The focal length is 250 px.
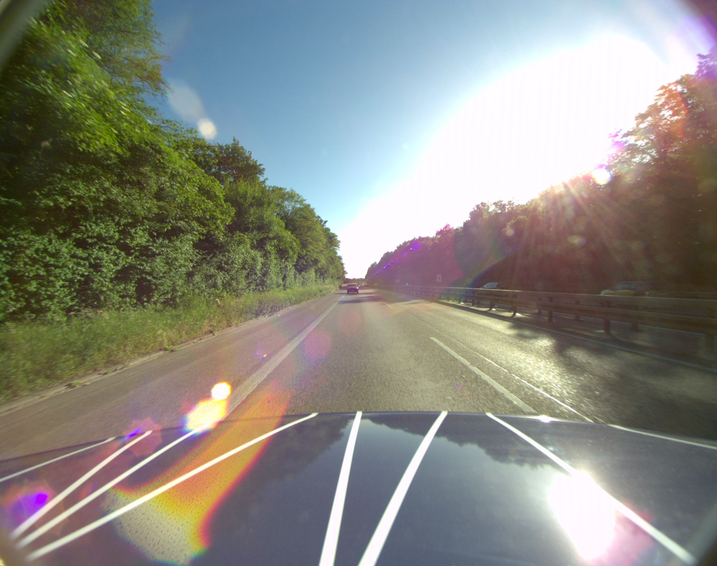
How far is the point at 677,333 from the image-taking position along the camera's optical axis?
5074 mm

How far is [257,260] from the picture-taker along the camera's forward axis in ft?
59.9

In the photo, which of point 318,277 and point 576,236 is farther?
point 318,277

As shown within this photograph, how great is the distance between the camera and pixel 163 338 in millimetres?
6570

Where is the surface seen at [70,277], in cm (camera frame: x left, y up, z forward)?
(815, 24, 708)

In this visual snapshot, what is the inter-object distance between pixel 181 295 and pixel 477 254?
4530 centimetres

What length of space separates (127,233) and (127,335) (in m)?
5.94

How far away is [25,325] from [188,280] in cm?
565

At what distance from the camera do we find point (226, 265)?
48.7 ft

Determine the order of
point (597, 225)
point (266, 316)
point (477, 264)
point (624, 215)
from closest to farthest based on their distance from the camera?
point (266, 316), point (624, 215), point (597, 225), point (477, 264)

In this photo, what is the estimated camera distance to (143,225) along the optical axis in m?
9.47

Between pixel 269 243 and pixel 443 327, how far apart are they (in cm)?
1509

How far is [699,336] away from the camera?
15.6 ft

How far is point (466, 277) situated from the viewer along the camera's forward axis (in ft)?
174

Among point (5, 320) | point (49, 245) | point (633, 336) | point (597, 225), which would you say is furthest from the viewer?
point (597, 225)

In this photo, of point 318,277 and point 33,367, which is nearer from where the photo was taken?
point 33,367

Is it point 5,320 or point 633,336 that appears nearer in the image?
point 5,320

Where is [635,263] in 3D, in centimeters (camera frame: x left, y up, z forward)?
(-2423, 193, 2217)

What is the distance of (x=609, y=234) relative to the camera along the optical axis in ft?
78.1

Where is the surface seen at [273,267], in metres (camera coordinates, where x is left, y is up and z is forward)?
(7.52, 1.55, 21.83)

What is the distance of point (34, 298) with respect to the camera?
6270 mm

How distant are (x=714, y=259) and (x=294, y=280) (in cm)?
3462

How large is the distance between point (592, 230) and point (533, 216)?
731 inches
